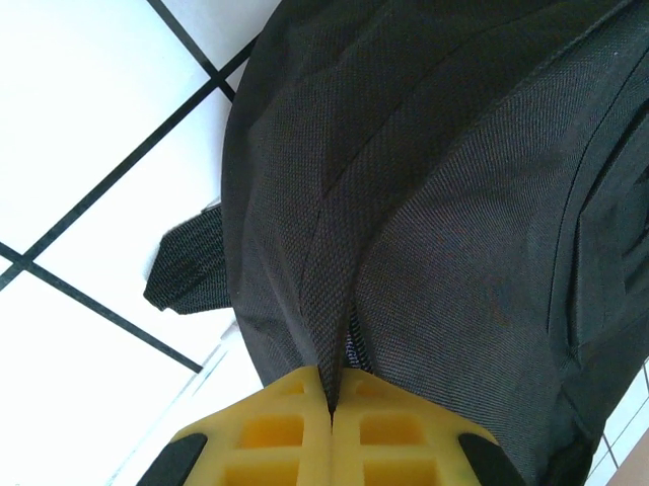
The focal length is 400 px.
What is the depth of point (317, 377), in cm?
8.5
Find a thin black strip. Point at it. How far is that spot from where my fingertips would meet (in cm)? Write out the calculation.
Where the fingertips would meet: at (328, 391), depth ≈ 9.4 cm
Thin black strip: at (37, 270), depth ≈ 14.8 cm
Ahead = object depth − fingertip depth = 14.8 − 9.4 = 5.4 cm
Right of the fingertips ≈ -10.8 cm
Down from the fingertips ≈ -2.5 cm
Total distance = √(ahead² + right² + down²) = √(5.4² + (-10.8)² + (-2.5)²) = 12.3 cm
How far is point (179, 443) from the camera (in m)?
0.06
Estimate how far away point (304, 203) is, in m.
0.09
